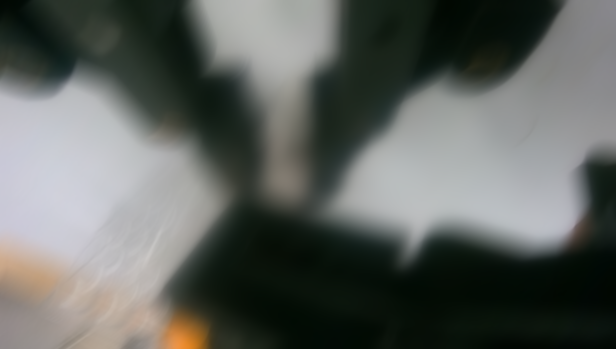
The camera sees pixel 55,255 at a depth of twenty-eight centimetres.
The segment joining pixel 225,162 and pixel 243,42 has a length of twelve centimetres.
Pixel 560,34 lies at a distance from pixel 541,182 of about eleven centimetres.
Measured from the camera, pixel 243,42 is seventeen centimetres away.
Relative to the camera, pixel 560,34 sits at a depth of seventeen centimetres.
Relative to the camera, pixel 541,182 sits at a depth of twenty-three centimetres.
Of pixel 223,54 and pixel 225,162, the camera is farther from pixel 223,54.
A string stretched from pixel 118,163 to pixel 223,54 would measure eleven centimetres.
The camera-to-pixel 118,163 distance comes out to twenty-two centimetres.
